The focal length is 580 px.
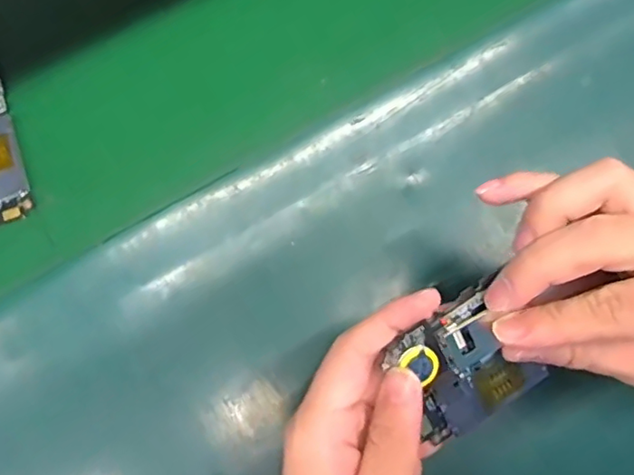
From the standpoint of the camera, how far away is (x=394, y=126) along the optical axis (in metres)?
0.391

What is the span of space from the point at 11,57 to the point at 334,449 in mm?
548

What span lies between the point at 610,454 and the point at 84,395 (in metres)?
0.343

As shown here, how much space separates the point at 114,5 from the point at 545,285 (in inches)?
22.45

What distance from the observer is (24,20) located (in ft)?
1.926

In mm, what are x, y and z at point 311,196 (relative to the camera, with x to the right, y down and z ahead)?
(-4, -27, 378)

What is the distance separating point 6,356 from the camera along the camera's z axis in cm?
34.0

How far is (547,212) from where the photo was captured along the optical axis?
0.253 m

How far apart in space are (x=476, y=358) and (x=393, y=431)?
0.060 m

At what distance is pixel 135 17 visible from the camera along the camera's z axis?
0.641 m

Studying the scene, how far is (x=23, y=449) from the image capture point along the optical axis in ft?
1.086

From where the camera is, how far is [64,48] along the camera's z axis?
2.024ft

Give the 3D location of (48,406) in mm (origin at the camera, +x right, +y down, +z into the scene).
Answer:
(-162, 102, 340)

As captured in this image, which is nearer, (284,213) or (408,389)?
(408,389)

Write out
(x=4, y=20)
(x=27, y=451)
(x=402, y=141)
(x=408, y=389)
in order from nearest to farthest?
(x=408, y=389), (x=27, y=451), (x=402, y=141), (x=4, y=20)

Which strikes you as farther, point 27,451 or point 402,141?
point 402,141

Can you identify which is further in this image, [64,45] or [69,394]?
[64,45]

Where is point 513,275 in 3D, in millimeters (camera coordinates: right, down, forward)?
(84, 16, 251)

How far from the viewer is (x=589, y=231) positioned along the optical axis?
245mm

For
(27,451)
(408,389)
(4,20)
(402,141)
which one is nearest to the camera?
(408,389)

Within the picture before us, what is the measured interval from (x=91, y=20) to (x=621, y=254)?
586mm

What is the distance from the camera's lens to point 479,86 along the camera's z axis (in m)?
0.404

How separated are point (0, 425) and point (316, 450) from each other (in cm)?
20.9
